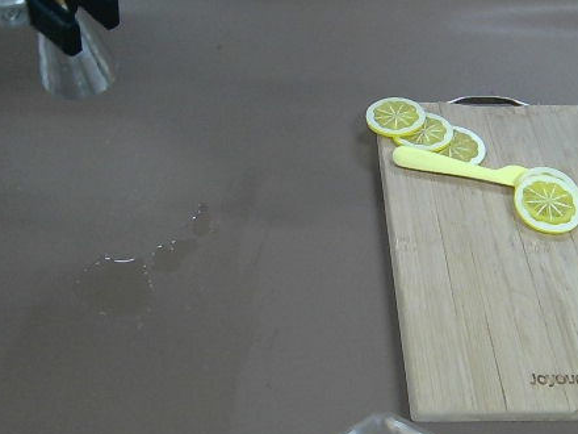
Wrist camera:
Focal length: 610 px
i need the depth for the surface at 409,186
0.537 meters
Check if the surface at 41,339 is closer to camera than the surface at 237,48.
yes
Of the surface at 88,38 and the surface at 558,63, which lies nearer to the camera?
the surface at 88,38
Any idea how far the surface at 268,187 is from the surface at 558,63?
0.387 meters
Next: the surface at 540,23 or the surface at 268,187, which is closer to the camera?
the surface at 268,187
